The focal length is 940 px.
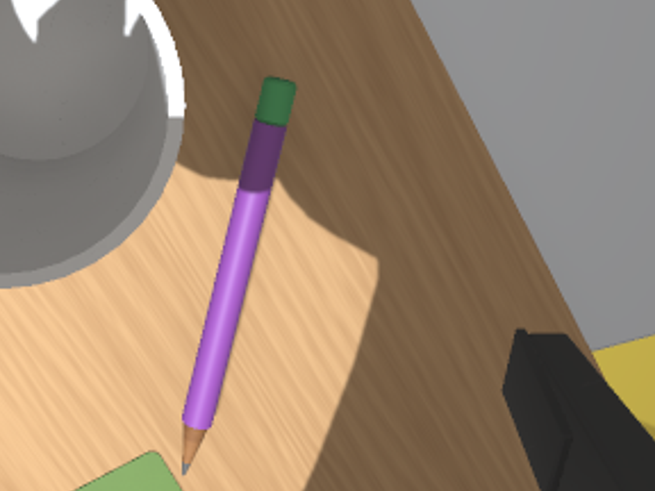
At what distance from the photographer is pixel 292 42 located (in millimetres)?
274

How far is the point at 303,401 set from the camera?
1.022 ft

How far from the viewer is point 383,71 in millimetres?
283

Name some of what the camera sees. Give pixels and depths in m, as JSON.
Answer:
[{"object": "pen", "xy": [235, 260], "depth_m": 0.281}]

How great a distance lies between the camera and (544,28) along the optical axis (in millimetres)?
291

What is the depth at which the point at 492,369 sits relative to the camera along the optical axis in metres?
0.323

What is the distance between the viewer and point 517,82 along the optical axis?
29.5 centimetres
